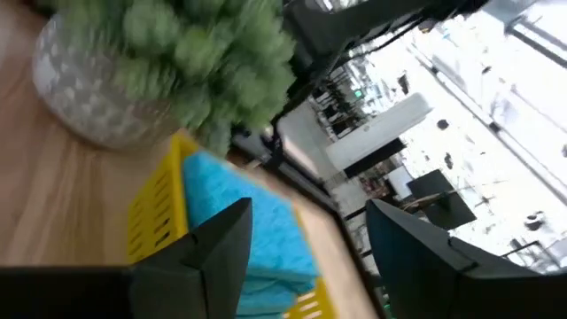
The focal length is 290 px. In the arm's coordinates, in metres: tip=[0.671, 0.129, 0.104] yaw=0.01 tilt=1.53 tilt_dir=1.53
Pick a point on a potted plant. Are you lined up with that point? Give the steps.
Potted plant: at (152, 66)
Spot straight below the gripper: below the picture
Gap right in the picture ≈ -0.080 m
Gap up in the picture ≈ 0.041 m
Picture right, in the arm's axes = (cos(yaw), sin(yaw)) = (cos(0.01), sin(0.01)) = (1.000, 0.010)
Picture up, in the arm's axes = (-sin(yaw), cos(yaw)) = (-0.010, 1.000)
Move = gap right × picture right + gap up × picture up = -0.080 × (1.000, 0.010) + 0.041 × (-0.010, 1.000) = (-0.080, 0.040) m
Target = tip + move = (0.671, 0.129) + (-0.080, 0.040) = (0.591, 0.169) m
Length of the move = √((-0.080)² + 0.040²) = 0.089 m
Lined up (within 0.02 m)? 0.089 ≥ 0.02, so no
